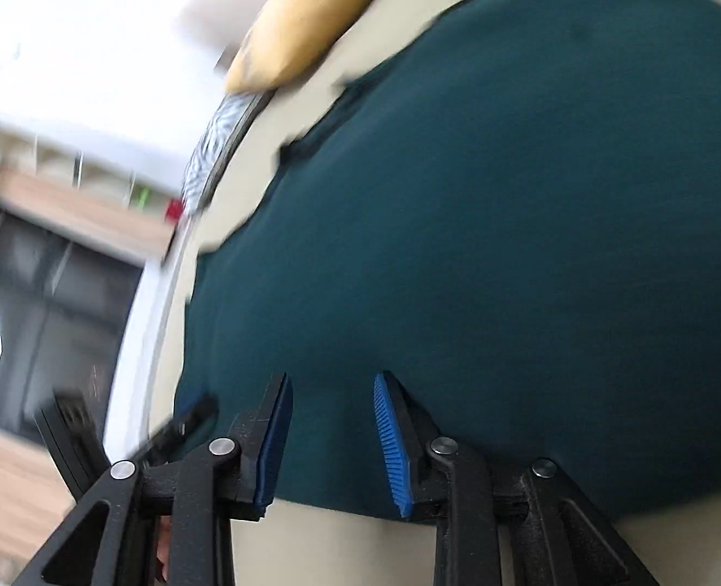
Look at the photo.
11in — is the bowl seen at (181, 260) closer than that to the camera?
I don't see any bowl in this image.
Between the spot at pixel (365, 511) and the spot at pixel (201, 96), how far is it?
~96.4in
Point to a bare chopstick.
I can't tell, because I don't see any bare chopstick.
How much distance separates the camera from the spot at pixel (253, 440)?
~3.5in
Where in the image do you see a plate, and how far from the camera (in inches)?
I don't see a plate.
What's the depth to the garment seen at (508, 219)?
~4.3in
